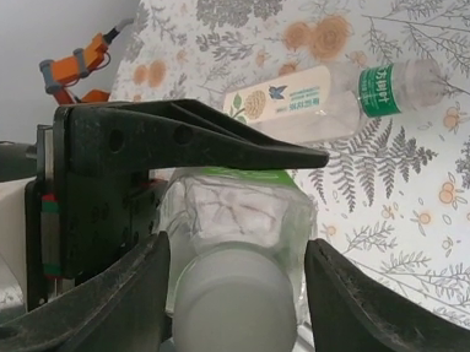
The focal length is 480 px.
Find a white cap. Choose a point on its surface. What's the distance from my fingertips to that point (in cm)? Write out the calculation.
Where the fingertips would meet: at (236, 245), depth: about 14.9 cm
White cap: at (235, 317), depth: about 11.9 cm
Forward = object depth - fingertip depth = 11.9 - 14.9 = -3.0 cm
Right of the fingertips: about 0.0 cm
Down from the fingertips: about 1.4 cm
Distance = sqrt(forward^2 + right^2 + down^2) = sqrt((-3.0)^2 + 0.0^2 + 1.4^2) = 3.3 cm
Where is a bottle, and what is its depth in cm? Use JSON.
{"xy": [319, 104], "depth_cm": 39.8}
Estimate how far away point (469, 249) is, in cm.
36.1
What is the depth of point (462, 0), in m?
0.39
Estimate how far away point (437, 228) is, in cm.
38.0
